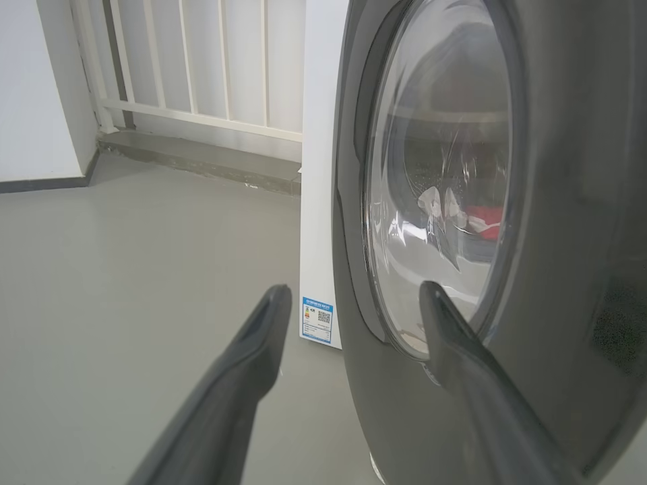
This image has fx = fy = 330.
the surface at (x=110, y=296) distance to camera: 75.2 cm
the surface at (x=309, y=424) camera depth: 55.2 cm
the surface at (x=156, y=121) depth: 153.7 cm
